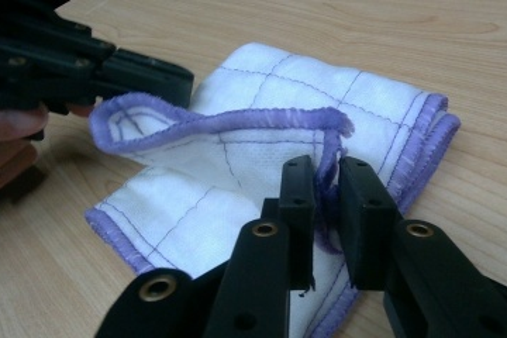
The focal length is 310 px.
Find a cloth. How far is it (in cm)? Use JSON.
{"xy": [158, 226], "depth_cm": 14.9}
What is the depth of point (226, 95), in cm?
17.2
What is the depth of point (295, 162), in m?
0.096
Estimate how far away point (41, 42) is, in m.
0.147
